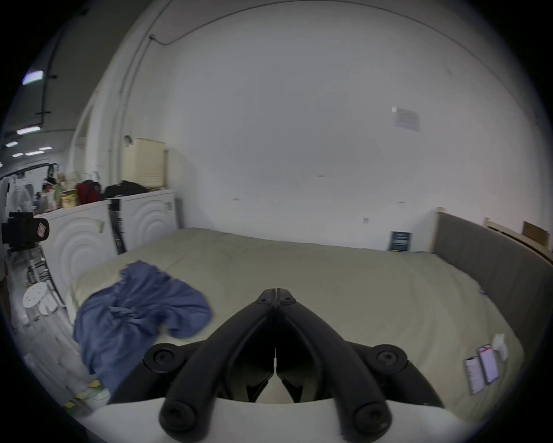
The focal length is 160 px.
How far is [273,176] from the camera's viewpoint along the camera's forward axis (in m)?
1.149

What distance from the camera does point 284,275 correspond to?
684 mm

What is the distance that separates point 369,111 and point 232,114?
1.063 meters

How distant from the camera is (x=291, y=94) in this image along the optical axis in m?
0.975

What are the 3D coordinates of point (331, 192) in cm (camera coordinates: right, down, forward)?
(37.2, -20.1, 106.8)

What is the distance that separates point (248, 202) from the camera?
1244 millimetres

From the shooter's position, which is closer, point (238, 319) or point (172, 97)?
point (238, 319)

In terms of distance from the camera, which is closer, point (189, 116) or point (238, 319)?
point (238, 319)

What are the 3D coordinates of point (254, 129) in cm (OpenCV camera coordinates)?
(-16.8, -69.8, 110.7)

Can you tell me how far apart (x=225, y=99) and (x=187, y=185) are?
85.5 centimetres

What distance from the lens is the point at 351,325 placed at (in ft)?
1.286

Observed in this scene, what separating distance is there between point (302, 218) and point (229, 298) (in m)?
0.786

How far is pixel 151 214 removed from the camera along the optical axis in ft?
3.445

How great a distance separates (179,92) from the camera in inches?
46.72

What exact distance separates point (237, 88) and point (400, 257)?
1.754 meters

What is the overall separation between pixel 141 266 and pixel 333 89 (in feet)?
5.171

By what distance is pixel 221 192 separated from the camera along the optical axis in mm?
1290

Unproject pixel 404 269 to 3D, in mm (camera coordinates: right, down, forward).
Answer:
(675, 250, 670)

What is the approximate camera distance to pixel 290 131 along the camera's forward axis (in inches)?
41.17

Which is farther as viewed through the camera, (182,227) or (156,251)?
(182,227)

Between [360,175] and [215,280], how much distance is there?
105.9 cm

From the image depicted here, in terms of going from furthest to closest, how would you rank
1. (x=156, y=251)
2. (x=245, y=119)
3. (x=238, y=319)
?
(x=245, y=119), (x=156, y=251), (x=238, y=319)

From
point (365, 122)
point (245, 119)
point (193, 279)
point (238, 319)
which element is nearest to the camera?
point (238, 319)
